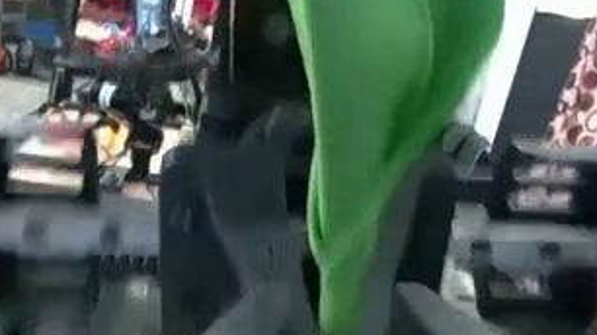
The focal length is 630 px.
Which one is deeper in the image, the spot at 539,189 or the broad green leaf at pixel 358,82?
spot at 539,189
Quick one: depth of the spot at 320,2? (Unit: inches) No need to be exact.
3
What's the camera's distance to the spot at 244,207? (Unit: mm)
151
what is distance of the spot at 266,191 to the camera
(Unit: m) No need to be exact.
0.16
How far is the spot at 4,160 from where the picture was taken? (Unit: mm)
166
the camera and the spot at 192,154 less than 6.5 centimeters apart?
nope
